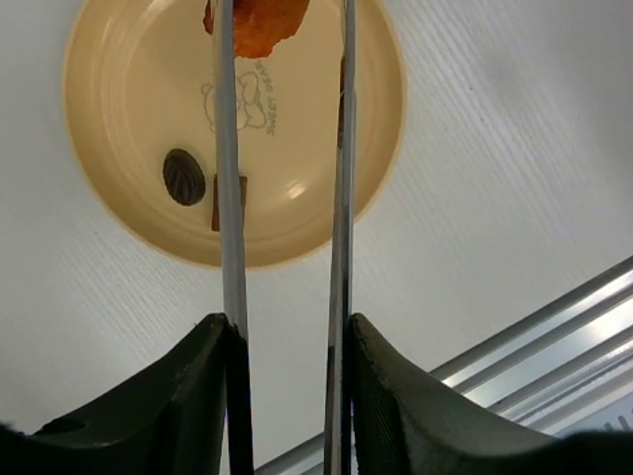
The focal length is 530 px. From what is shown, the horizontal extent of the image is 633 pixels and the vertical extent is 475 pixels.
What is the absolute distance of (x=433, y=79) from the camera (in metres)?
0.33

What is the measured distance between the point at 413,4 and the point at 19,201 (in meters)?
0.28

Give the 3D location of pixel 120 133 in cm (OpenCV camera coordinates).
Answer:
(-12.2, -6.5, 32.1)

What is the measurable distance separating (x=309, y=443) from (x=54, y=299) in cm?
21.6

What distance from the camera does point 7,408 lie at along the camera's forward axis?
1.227ft

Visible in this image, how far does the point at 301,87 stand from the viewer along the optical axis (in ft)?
1.06

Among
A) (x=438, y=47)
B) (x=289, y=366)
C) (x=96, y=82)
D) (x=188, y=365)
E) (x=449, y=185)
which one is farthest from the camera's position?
(x=289, y=366)

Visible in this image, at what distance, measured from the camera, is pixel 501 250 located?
0.36 metres

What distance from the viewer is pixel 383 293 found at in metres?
0.37

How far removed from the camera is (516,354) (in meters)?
0.39

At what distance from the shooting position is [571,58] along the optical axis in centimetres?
33.4

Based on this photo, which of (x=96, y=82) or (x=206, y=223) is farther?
(x=206, y=223)

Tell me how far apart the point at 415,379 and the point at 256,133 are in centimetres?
25.7

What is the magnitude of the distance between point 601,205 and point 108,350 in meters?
0.35

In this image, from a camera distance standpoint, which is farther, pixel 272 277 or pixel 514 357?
pixel 514 357

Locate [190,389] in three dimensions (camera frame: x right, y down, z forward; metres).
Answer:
(-0.022, 0.026, 0.089)

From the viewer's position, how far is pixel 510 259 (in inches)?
14.43

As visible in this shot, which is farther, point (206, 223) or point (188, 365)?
point (206, 223)

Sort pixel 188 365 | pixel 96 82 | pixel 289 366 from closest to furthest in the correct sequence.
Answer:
pixel 188 365 → pixel 96 82 → pixel 289 366

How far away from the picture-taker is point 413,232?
14.06 inches

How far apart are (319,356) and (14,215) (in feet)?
0.76

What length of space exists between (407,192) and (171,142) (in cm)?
15.5

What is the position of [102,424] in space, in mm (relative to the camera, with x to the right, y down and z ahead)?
(-30, 26, 71)
